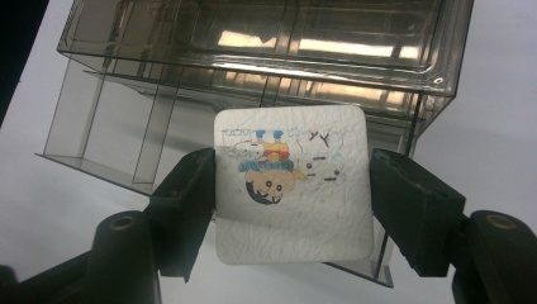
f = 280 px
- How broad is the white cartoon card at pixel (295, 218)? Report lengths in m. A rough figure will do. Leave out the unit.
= 0.05
